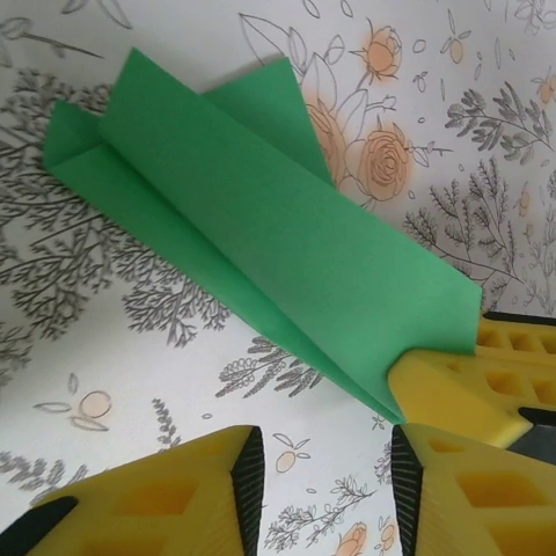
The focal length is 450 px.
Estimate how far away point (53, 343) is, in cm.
10.6
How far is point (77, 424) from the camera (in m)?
0.11
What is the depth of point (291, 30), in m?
0.14
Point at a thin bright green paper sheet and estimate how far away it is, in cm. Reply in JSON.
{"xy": [218, 182], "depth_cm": 11.0}
